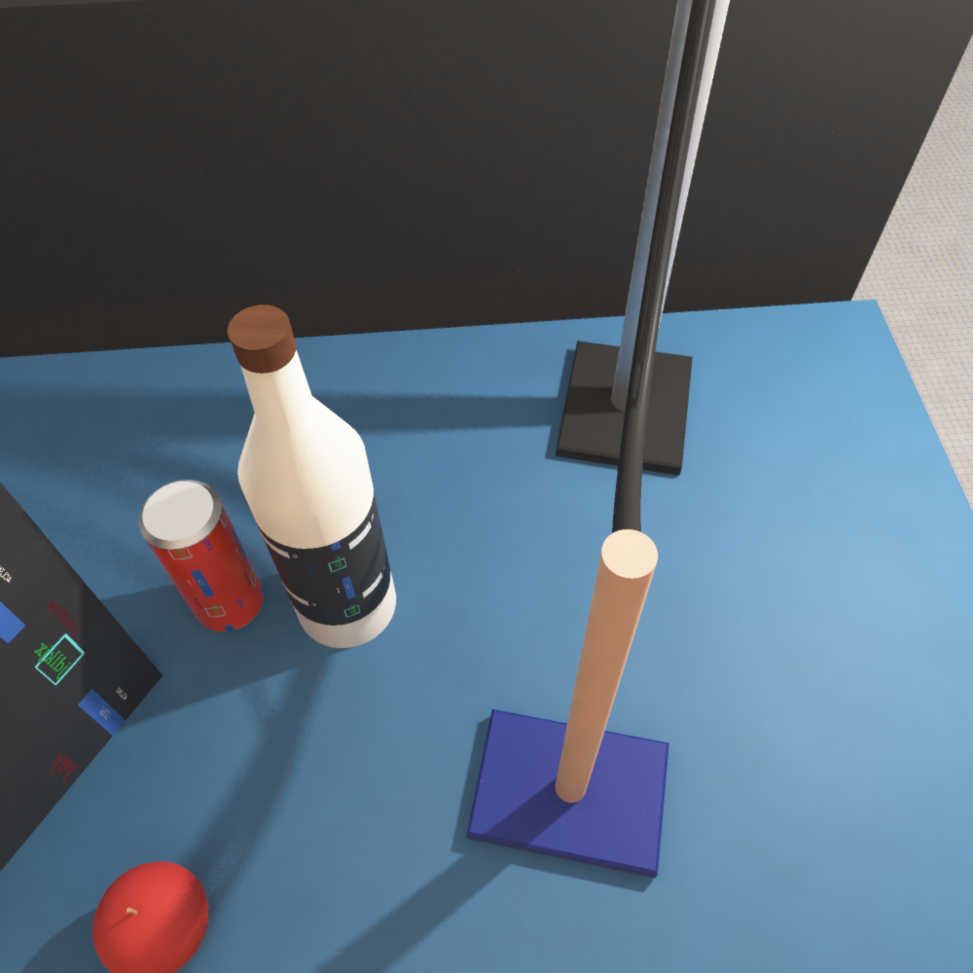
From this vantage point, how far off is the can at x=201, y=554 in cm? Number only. 57.2
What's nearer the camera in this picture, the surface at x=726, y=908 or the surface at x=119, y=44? surface at x=726, y=908
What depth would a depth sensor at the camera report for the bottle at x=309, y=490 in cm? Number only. 49.7
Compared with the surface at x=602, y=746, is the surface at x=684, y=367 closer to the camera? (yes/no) No.
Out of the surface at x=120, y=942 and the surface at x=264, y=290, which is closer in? surface at x=120, y=942
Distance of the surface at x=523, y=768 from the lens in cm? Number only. 59.4
